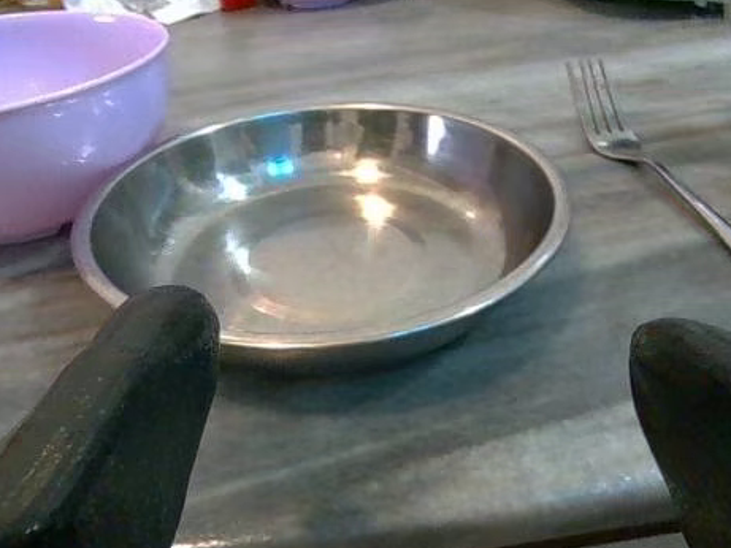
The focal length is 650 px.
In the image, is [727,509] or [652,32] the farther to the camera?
[652,32]

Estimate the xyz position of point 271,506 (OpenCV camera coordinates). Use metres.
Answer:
(-0.022, 0.055, 0.150)

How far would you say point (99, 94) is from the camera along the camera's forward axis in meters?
0.21

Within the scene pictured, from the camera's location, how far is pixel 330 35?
495 mm

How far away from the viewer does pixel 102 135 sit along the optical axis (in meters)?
0.22

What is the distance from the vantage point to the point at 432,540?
0.485 ft

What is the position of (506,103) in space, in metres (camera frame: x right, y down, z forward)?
(0.077, -0.094, 0.352)

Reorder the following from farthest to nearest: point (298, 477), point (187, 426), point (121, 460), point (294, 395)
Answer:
point (294, 395) > point (298, 477) > point (187, 426) > point (121, 460)

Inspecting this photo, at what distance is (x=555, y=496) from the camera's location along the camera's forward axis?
5.87 inches

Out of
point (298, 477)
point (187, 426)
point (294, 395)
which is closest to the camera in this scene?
point (187, 426)

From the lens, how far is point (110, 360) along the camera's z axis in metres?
0.07

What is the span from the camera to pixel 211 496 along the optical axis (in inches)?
6.02

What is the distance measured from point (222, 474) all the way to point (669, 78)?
1.144ft

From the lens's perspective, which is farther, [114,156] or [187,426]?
[114,156]

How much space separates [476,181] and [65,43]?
20.0cm

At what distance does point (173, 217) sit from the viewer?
0.778 feet

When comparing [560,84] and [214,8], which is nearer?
[560,84]

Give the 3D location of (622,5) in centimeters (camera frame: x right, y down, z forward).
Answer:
(21.3, -22.3, 52.8)

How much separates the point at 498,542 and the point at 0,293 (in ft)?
0.61

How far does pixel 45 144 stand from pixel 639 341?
194 mm

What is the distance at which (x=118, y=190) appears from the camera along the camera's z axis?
0.736 ft

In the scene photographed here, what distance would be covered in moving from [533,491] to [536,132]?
21.3 cm

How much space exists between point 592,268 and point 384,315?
0.08 m
